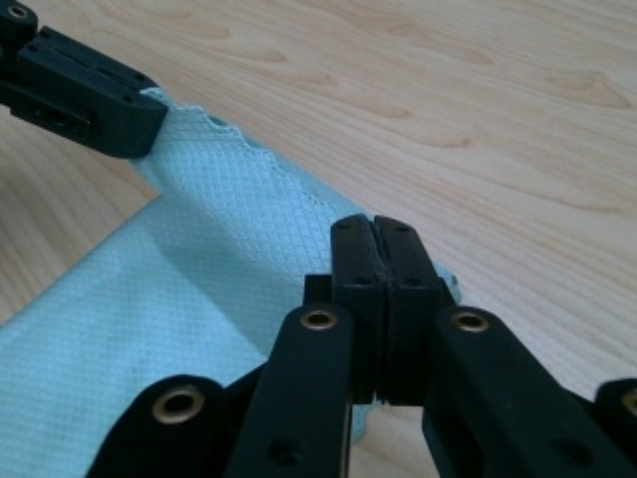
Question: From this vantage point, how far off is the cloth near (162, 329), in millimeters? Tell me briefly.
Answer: About 157 mm.

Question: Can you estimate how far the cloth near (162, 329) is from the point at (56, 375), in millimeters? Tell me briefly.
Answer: 39 mm or so.

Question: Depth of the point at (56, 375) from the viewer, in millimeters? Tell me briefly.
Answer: Somewhere near 154 mm.

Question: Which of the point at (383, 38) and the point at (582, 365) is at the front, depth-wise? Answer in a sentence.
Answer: The point at (582, 365) is closest.

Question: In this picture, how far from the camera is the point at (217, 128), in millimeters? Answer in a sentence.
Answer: The depth is 141 mm.

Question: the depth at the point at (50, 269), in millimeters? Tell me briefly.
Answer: 184 mm.

